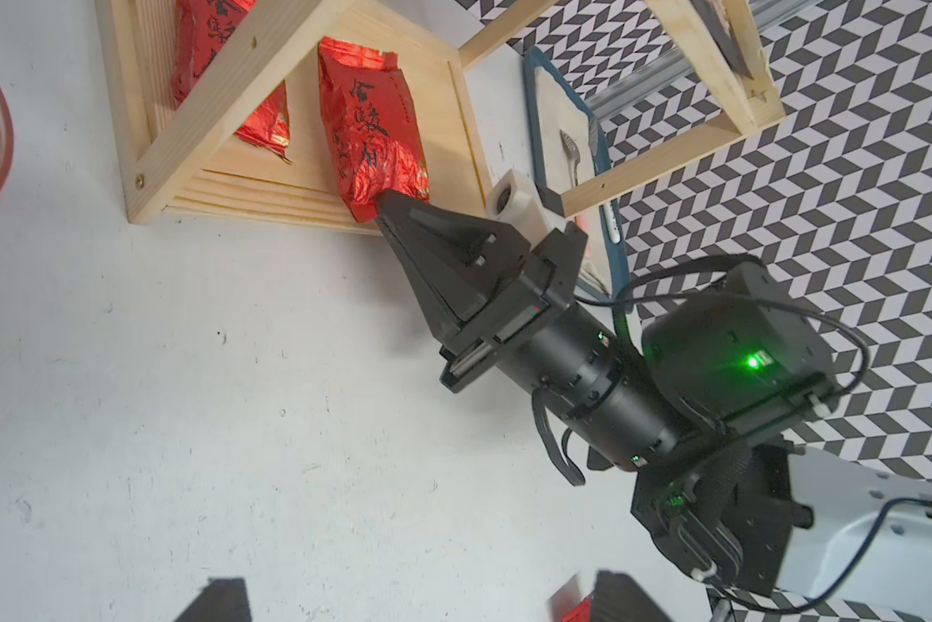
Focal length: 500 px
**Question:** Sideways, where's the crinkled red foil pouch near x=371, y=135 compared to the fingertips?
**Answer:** left 1.4 cm

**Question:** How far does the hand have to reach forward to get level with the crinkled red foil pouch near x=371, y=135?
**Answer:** 24.0 cm

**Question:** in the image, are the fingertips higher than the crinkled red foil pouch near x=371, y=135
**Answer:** no

